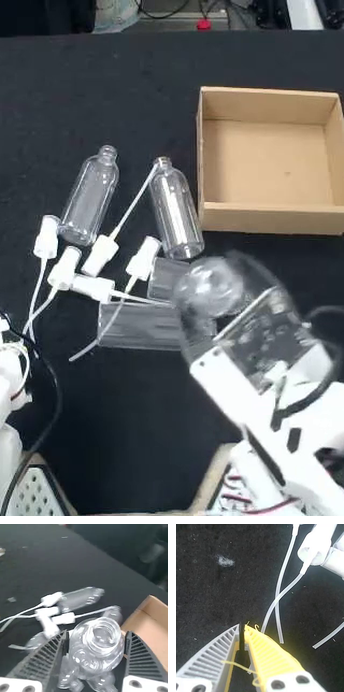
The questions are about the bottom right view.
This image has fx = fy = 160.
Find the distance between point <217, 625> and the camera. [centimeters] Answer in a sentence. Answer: From where the picture was taken, point <217, 625> is about 13.9 centimeters away.
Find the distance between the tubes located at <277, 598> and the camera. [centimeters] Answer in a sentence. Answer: From where the picture was taken, the tubes located at <277, 598> is about 14.2 centimeters away.
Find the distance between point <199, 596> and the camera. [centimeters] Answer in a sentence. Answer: From where the picture was taken, point <199, 596> is about 13.8 centimeters away.
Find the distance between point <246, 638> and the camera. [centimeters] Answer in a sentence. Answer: From where the picture was taken, point <246, 638> is about 11.6 centimeters away.
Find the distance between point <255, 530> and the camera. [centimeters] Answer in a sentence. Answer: From where the picture was taken, point <255, 530> is about 14.4 centimeters away.
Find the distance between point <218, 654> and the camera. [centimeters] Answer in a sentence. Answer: From where the picture was taken, point <218, 654> is about 9.5 centimeters away.
